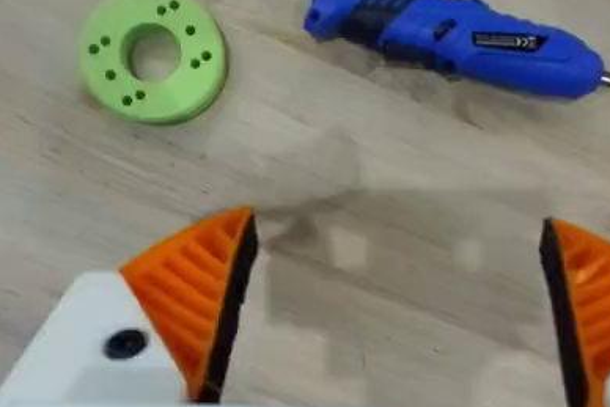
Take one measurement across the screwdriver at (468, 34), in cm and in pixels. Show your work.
Physical size ≈ 5.1 cm
Edges: (458, 76), (478, 0)
Size in pixels = √((478 − 458)² + (76 − 0)²) = 79 px
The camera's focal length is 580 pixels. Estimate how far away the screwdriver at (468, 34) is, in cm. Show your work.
Depth = focal length × physical size / size in pixels = 580 × 5.1 / 79 = 37.4 cm
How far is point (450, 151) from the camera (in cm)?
41.1
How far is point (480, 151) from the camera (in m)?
0.414
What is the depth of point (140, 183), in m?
0.382
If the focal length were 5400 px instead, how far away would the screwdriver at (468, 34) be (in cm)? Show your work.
Depth = focal length × physical size / size in pixels = 5400 × 5.1 / 79 = 348.6 cm
